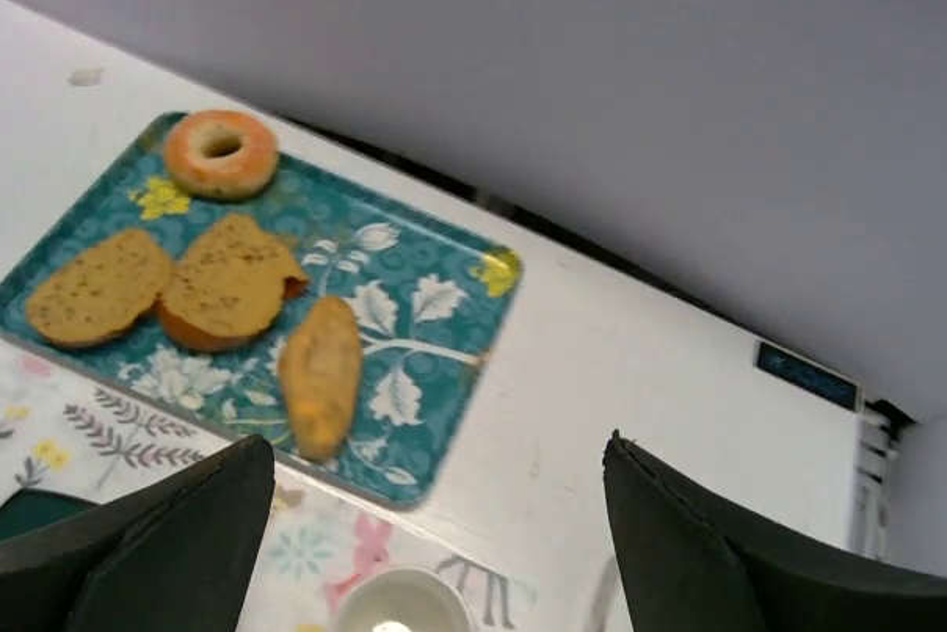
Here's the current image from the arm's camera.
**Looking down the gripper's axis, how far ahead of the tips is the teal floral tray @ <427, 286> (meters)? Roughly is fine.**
Around 0.34 m forward.

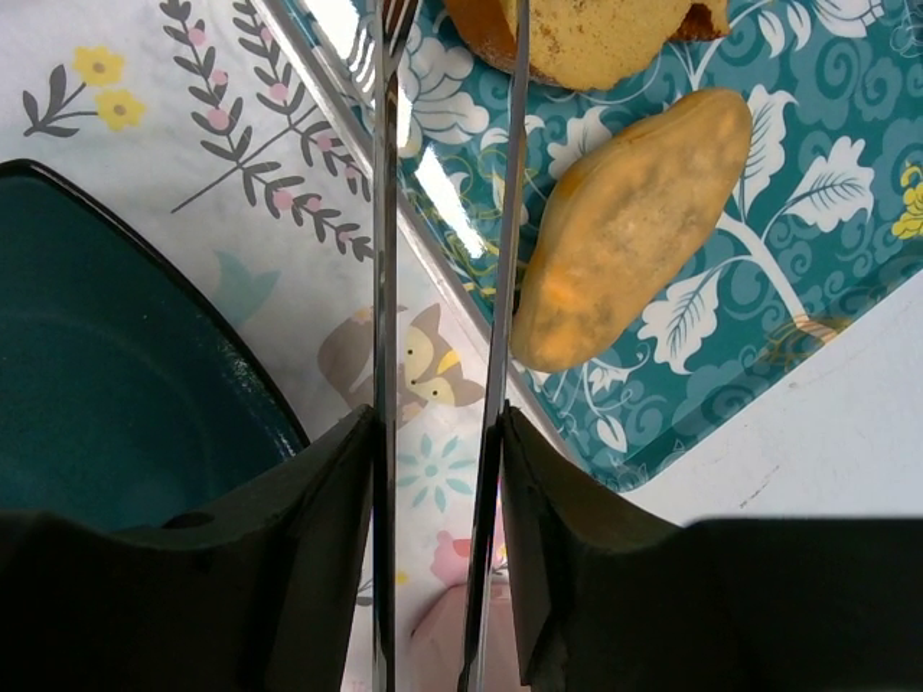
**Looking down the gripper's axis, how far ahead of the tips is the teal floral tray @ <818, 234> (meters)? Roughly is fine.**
Around 0.15 m forward.

